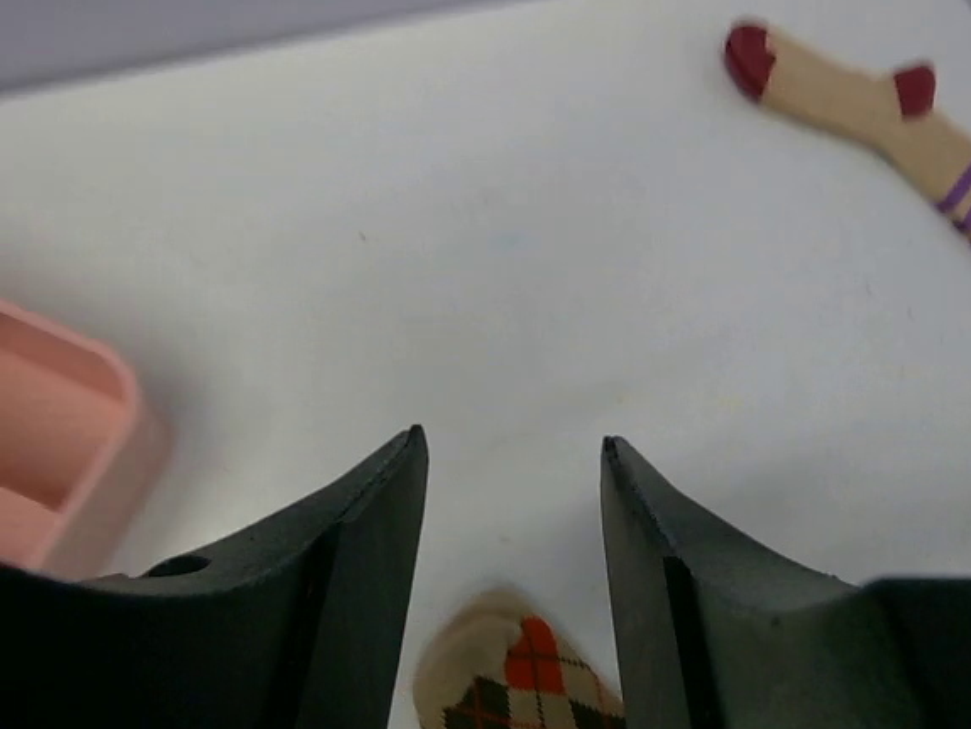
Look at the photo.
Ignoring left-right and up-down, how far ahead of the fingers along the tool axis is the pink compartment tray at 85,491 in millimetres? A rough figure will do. 39mm
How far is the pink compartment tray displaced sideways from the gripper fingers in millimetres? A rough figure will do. left by 166mm
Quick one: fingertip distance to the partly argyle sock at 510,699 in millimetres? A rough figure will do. 240mm
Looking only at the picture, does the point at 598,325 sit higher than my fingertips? yes
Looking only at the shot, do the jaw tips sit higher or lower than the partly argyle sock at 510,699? higher
